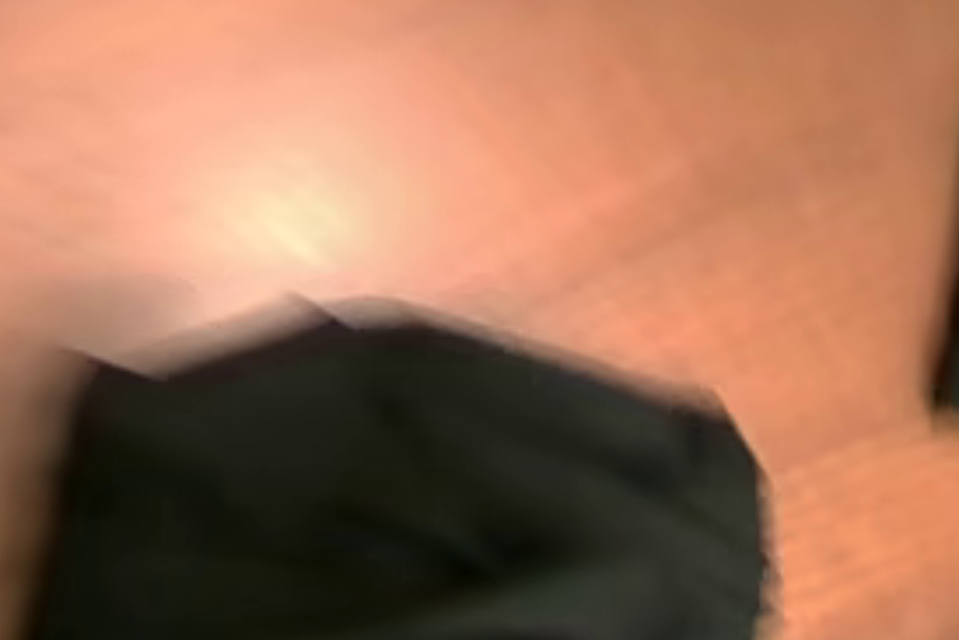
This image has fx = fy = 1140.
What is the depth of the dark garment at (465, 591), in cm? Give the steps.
Physical size ≈ 23.3 cm
Edges: (43, 591), (764, 591)
Size in pixels = 764 − 43 = 721 px
Distance = focal length × physical size ÷ size in pixels = 1140 × 23.3 ÷ 721 = 36.8 cm
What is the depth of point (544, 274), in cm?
41.6
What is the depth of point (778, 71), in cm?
45.4
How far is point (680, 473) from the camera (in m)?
0.390
